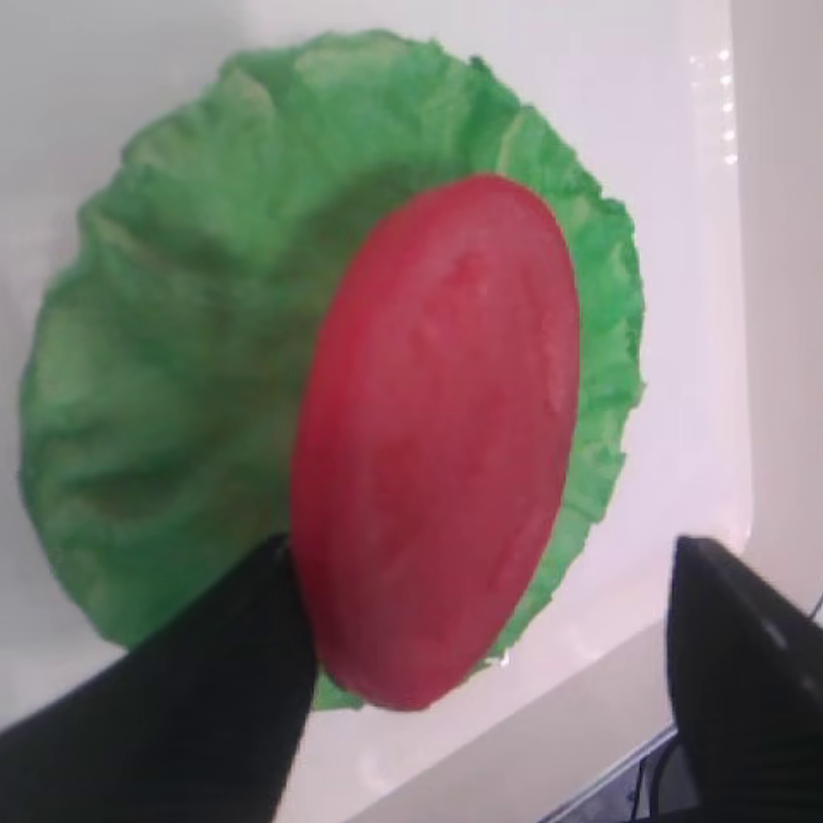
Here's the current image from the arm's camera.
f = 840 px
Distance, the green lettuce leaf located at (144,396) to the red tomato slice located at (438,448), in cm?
The distance is about 4.7 cm.

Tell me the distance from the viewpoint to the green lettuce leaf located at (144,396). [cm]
Depth: 12.7 cm.

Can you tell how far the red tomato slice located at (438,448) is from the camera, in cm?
Maybe 11.5 cm.

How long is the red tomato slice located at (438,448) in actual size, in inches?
Approximately 3.0 in.

